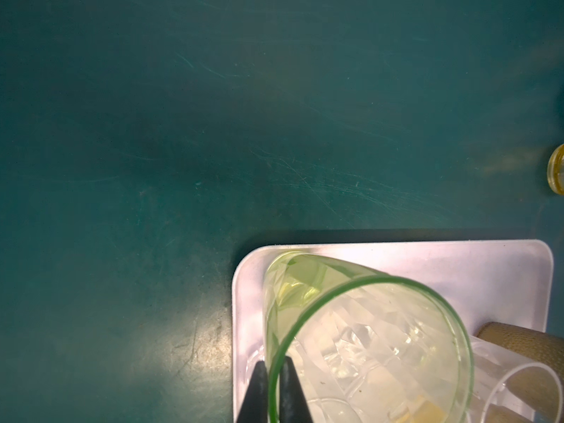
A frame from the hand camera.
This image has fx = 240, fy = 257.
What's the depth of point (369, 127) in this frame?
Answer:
9.5 inches
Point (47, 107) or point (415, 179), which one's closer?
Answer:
point (47, 107)
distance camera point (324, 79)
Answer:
8.9 inches
